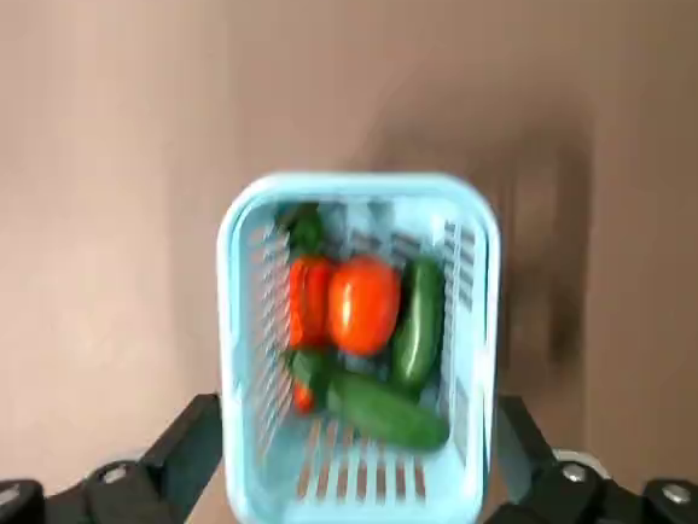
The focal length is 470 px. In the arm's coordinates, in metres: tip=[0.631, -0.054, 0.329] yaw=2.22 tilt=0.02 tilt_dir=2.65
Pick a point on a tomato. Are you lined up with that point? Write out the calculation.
Tomato: pixel (364, 295)
Spot straight below the gripper: (374, 262)
Offset right in the picture ≈ -0.009 m
Offset up in the picture ≈ -0.026 m
Picture right, in the arm's axes = (cos(yaw), sin(yaw)) = (cos(2.22), sin(2.22)) = (-0.605, 0.797)
Picture up, in the arm's axes = (-sin(yaw), cos(yaw)) = (-0.797, -0.605)
Move = offset right × picture right + offset up × picture up = -0.009 × (-0.605, 0.797) + (-0.026) × (-0.797, -0.605) = (0.026, 0.009) m
Goal = tip + move = (0.631, -0.054) + (0.026, 0.009) = (0.657, -0.045) m
Distance to move = √(0.026² + 0.009²) = 0.028 m
Lined up (within 0.02 m)? 0.028 ≥ 0.02, so no
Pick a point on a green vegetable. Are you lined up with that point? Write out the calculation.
Green vegetable: pixel (388, 415)
Spot straight below the gripper: (374, 262)
Offset right in the picture ≈ 0.012 m
Offset up in the picture ≈ -0.137 m
Picture right, in the arm's axes = (cos(yaw), sin(yaw)) = (cos(2.22), sin(2.22)) = (-0.605, 0.797)
Picture up, in the arm's axes = (-sin(yaw), cos(yaw)) = (-0.797, -0.605)
Move = offset right × picture right + offset up × picture up = 0.012 × (-0.605, 0.797) + (-0.137) × (-0.797, -0.605) = (0.102, 0.092) m
Goal = tip + move = (0.631, -0.054) + (0.102, 0.092) = (0.733, 0.038) m
Distance to move = √(0.102² + 0.092²) = 0.137 m
Lined up (within 0.02 m)? 0.137 ≥ 0.02, so no
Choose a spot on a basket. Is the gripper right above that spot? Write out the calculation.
Basket: pixel (296, 469)
Spot straight below the gripper: (374, 262)
Offset right in the picture ≈ -0.070 m
Offset up in the picture ≈ -0.178 m
Picture right, in the arm's axes = (cos(yaw), sin(yaw)) = (cos(2.22), sin(2.22)) = (-0.605, 0.797)
Picture up, in the arm's axes = (-sin(yaw), cos(yaw)) = (-0.797, -0.605)
Move = offset right × picture right + offset up × picture up = -0.070 × (-0.605, 0.797) + (-0.178) × (-0.797, -0.605) = (0.184, 0.052) m
Goal = tip + move = (0.631, -0.054) + (0.184, 0.052) = (0.815, -0.002) m
Distance to move = √(0.184² + 0.052²) = 0.191 m
Lined up (within 0.02 m)? 0.191 ≥ 0.02, so no
